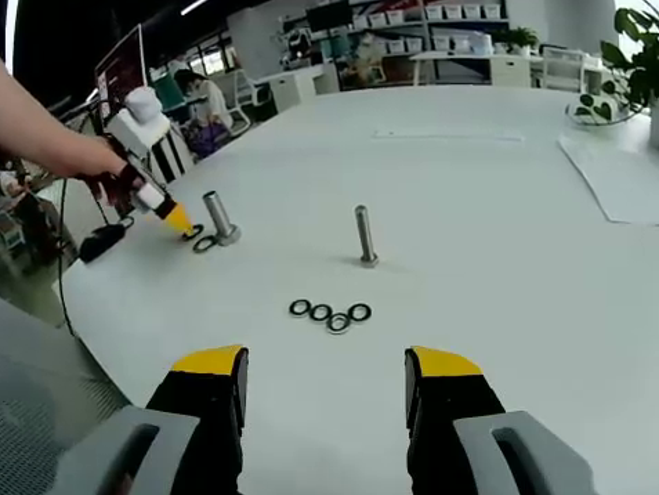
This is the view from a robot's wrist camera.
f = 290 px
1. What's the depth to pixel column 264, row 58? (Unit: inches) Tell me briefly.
Somewhere near 188.9 inches.
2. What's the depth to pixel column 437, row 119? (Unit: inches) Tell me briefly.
Somewhere near 22.8 inches.
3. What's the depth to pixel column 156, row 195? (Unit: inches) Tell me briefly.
Somewhere near 12.4 inches.
